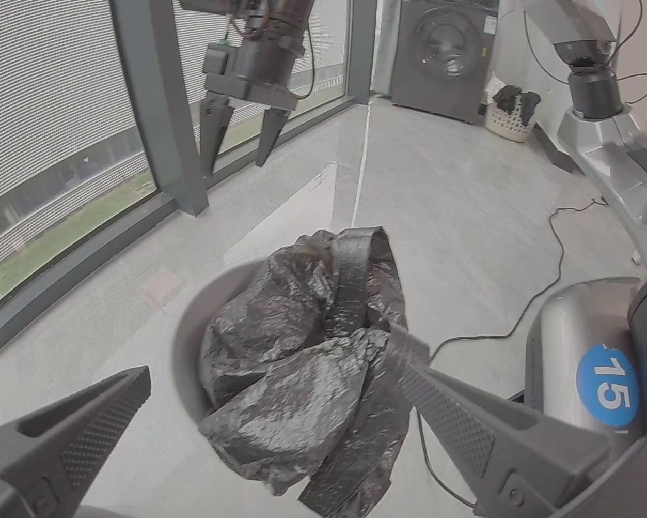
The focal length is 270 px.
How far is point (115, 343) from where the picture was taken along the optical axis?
0.413 m

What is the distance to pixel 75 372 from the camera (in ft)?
1.149

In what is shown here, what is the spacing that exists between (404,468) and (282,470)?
33.1 centimetres

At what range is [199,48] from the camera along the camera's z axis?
56.8cm

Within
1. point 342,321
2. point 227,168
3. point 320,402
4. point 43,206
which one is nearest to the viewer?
point 320,402

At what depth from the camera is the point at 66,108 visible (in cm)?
34.3

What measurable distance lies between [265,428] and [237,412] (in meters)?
0.021

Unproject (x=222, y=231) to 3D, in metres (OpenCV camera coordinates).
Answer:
(-0.265, -0.071, 0.670)

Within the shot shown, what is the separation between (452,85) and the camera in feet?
4.973

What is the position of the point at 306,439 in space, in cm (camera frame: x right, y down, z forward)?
(-0.6, 10.3, 13.8)

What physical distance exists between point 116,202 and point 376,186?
0.822 m

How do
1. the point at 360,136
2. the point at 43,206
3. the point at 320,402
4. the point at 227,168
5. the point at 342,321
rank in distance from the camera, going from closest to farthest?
1. the point at 320,402
2. the point at 342,321
3. the point at 43,206
4. the point at 227,168
5. the point at 360,136

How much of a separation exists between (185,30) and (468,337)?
1.017 meters

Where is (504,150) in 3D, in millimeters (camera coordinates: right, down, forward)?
(1106, -612, 1400)

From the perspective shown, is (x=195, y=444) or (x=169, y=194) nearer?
(x=195, y=444)

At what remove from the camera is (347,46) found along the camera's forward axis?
1.363m

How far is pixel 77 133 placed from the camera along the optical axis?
0.391 metres

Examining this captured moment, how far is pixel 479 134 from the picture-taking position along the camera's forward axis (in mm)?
1562

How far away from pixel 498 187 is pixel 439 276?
69.4 centimetres

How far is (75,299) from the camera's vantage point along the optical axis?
0.451 metres

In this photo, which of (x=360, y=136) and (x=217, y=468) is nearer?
(x=217, y=468)

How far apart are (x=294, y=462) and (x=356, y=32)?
1865 mm

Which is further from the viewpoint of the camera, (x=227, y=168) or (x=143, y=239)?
(x=227, y=168)
